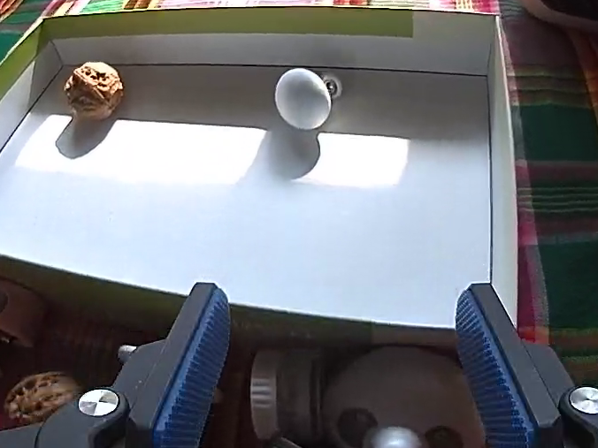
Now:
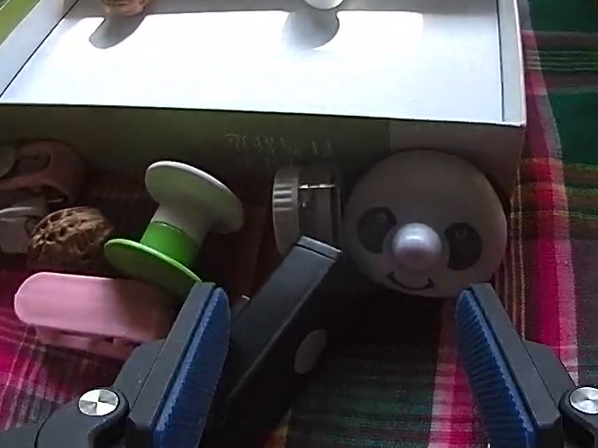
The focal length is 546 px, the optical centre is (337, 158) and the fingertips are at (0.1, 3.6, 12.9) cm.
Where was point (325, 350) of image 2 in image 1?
out of view
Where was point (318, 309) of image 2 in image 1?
out of view
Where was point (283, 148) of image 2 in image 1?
[260, 332]
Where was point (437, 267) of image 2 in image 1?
out of view
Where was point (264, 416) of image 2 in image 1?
out of view
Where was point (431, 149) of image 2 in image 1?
[413, 347]
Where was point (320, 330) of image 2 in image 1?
out of view
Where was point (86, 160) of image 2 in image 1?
[46, 299]
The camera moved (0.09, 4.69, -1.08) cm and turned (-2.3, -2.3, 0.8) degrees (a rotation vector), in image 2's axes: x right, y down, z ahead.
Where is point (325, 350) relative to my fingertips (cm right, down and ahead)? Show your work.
Same point in image 1: out of view, so can't triangulate
Estimated depth ≈ 13.9 cm
Right of the camera ≈ -0.3 cm
Down from the camera ≈ 5.1 cm
From the fingertips = (right, down, depth) − fingertips = (-0.3, 5.1, 13.9) − (0.1, 3.6, 12.9) = (-0.4, 1.5, 1.0) cm
Between the fingers? maybe
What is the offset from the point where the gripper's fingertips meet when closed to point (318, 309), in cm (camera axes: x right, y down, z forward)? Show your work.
Same point in image 1: out of view, so can't triangulate
Estimated depth ≈ 13.0 cm
Right of the camera = (x − centre x) × depth ÷ focal length = (318 − 337) × 13.0 ÷ 546 = -0.5 cm
Down from the camera = (y − centre y) × depth ÷ focal length = (309 − 158) × 13.0 ÷ 546 = 3.6 cm
From the fingertips = (right, down, depth) − fingertips = (-0.5, 3.6, 13.0) − (0.1, 3.6, 12.9) = (-0.6, 0.0, 0.1) cm
Between the fingers? yes
